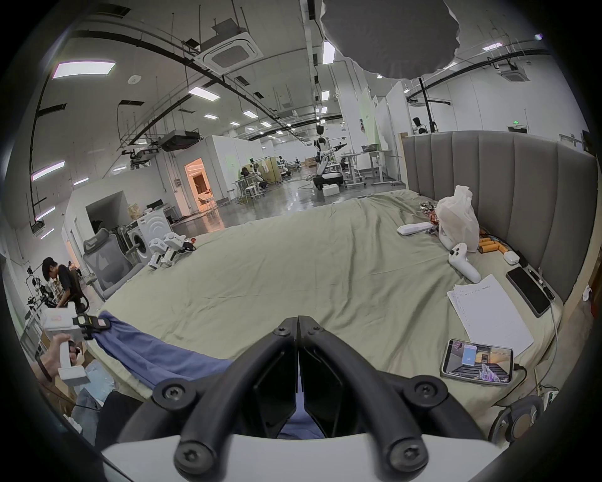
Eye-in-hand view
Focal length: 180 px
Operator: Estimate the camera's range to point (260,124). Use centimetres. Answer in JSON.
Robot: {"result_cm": 636.2}
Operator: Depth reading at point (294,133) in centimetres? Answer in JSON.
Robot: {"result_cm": 624.1}
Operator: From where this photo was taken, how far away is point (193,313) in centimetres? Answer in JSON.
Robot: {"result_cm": 45.4}
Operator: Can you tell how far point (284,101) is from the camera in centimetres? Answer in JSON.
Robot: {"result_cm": 600.0}
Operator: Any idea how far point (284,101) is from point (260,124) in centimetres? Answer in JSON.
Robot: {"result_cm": 143.6}
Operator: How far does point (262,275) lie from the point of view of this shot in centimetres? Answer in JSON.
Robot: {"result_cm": 56.6}
